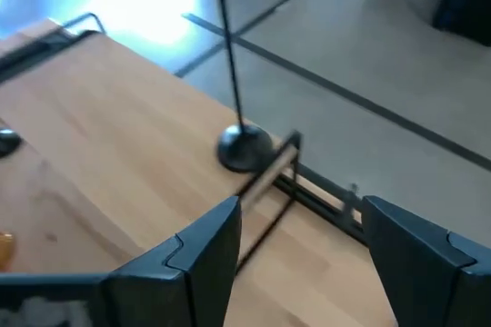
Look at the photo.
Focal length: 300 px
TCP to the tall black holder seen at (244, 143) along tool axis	236 mm
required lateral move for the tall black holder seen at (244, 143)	left
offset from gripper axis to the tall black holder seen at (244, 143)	left by 53 mm and down by 46 mm
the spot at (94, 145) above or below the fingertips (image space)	above
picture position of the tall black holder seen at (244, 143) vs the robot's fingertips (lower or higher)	higher
